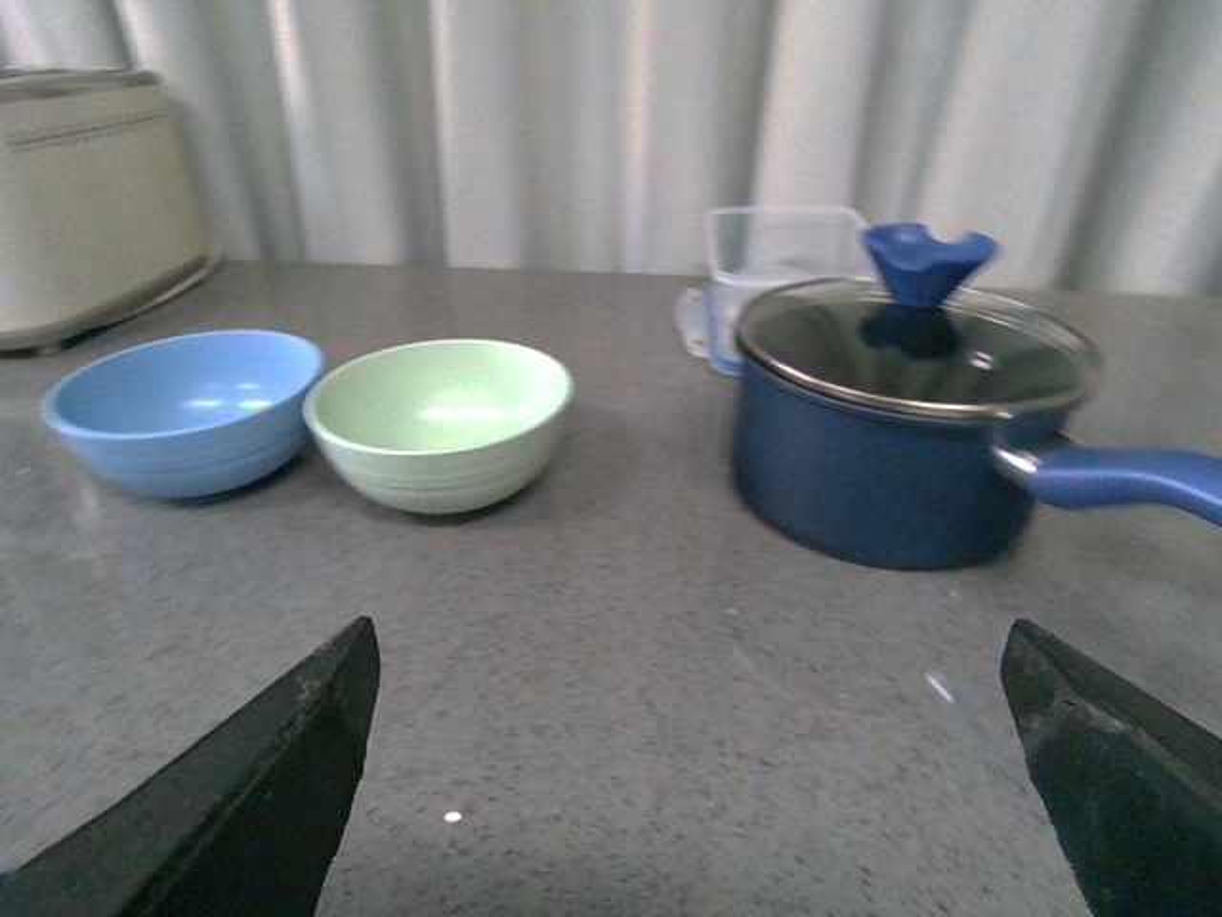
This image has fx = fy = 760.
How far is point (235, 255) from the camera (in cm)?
79.9
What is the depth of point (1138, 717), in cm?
7.9
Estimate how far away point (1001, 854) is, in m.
0.24
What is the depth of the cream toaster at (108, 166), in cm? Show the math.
Actual size ≈ 20.8 cm
Opposite edges: (108, 71), (108, 323)
Apparent size = 323 − 71 = 252 px
Depth = focal length × actual size ÷ apparent size = 760 × 20.8 ÷ 252 = 62.7 cm
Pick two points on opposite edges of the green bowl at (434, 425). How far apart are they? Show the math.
Actual size ≈ 12.0 cm
Opposite edges: (308, 426), (560, 426)
Apparent size = 560 − 308 = 252 px
